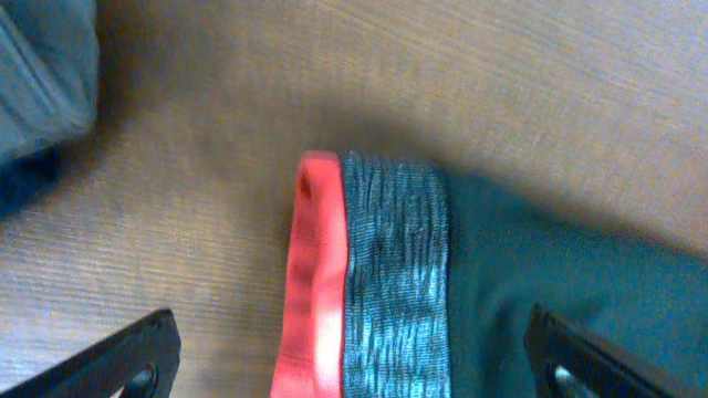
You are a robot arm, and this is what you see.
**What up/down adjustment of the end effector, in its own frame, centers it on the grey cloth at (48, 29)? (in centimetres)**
up by 7.1 centimetres

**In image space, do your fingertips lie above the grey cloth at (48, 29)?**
no

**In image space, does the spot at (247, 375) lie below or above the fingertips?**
below

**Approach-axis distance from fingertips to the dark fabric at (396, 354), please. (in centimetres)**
roughly 1.1 centimetres

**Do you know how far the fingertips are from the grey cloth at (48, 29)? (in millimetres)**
roughly 111 millimetres

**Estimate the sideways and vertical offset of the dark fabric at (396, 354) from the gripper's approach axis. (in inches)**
right by 0.6 inches; down by 0.9 inches

